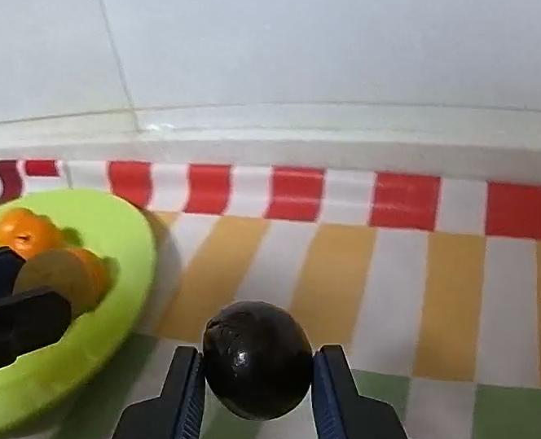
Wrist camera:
So how far away from us is the surface at [0, 105] in this picture? (in centimetres) Number only. 40.3
Could you check if the surface at [516, 239] is closer to the camera than 12 cm? no
What's the depth to the surface at [526, 434]? (in centimetres) Number only. 18.8
